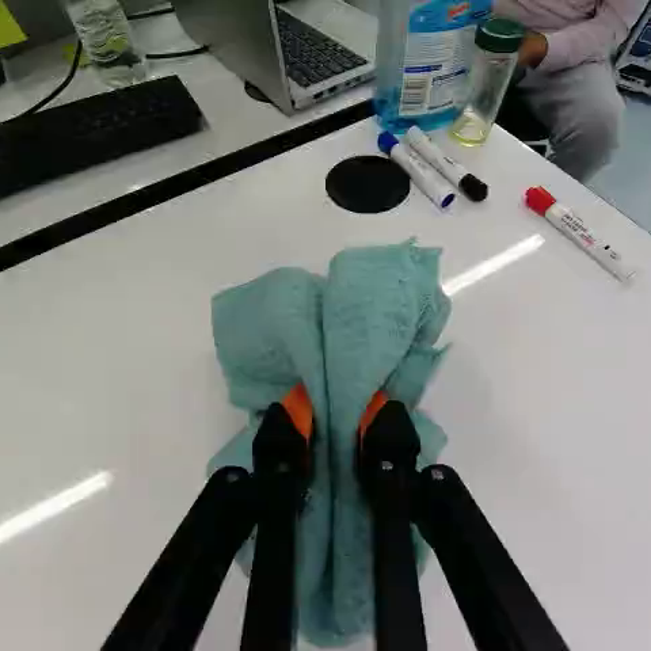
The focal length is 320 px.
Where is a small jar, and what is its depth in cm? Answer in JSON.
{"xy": [499, 40], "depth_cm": 28.6}
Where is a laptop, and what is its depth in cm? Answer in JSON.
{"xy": [303, 50], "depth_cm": 43.2}
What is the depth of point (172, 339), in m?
0.269
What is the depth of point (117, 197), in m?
0.341
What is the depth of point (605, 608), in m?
0.184
